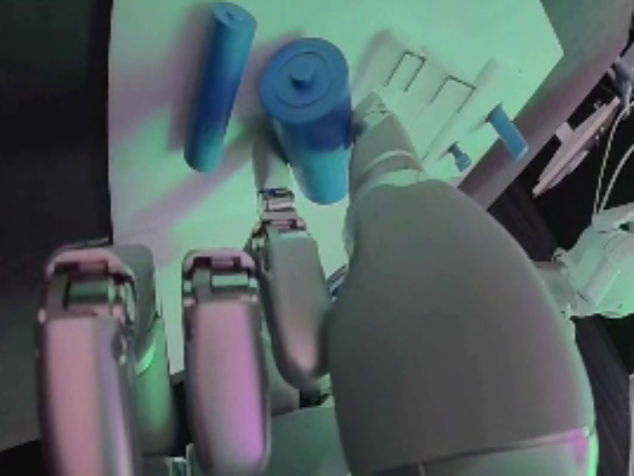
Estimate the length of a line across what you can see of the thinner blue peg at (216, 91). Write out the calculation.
Real size ≈ 4.9 cm
Edge pixels: (198, 171), (237, 6)
Size in pixels = √((237 − 198)² + (171 − 6)²) = 170 px
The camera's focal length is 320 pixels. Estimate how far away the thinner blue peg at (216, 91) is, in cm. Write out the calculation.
Depth = focal length × real size / size in pixels = 320 × 4.9 / 170 = 9.2 cm
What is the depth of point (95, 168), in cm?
9.7
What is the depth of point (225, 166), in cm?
13.7
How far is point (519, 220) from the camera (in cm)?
216.8
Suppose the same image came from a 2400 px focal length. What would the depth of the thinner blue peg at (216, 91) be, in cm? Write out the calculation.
Depth = focal length × real size / size in pixels = 2400 × 4.9 / 170 = 69.2 cm
